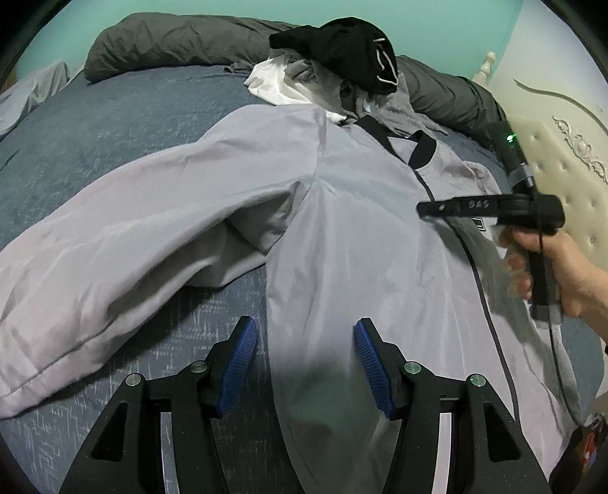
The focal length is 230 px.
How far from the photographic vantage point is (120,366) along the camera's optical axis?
9.7cm

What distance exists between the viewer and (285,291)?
138 millimetres

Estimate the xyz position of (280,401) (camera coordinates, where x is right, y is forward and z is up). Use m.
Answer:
(-0.013, 0.108, -0.076)

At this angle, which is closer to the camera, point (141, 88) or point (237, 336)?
point (237, 336)

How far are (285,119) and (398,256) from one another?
0.518 ft

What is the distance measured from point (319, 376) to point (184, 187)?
14.8cm

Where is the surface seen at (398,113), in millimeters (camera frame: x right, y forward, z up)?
(215, 431, 332)

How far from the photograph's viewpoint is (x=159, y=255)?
9.4 centimetres

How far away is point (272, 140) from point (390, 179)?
140 mm

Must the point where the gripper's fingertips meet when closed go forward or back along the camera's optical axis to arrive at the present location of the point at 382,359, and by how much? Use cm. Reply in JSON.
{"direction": "back", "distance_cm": 4.9}

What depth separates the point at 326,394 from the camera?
10.5 cm

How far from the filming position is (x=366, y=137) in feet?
0.96

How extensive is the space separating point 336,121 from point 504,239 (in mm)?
332

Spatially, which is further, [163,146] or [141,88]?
[141,88]

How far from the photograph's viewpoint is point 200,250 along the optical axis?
11.9 cm

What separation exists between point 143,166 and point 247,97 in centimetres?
33.1

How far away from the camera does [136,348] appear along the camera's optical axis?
10.8cm

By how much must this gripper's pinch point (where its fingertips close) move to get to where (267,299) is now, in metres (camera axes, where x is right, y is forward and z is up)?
(-0.022, 0.010, 0.009)

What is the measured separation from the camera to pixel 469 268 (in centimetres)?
21.6

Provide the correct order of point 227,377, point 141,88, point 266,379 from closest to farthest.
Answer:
point 227,377, point 266,379, point 141,88

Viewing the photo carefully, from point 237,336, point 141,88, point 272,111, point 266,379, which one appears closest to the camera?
point 237,336

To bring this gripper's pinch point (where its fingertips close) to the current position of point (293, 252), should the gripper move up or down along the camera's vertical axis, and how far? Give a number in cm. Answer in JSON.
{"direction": "up", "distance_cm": 3.8}

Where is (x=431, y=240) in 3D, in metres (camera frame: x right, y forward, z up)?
(0.128, 0.211, 0.017)

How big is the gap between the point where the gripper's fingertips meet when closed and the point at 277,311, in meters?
0.02

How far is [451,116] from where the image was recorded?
0.68 metres

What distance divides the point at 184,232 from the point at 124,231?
37mm

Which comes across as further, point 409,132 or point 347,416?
point 409,132
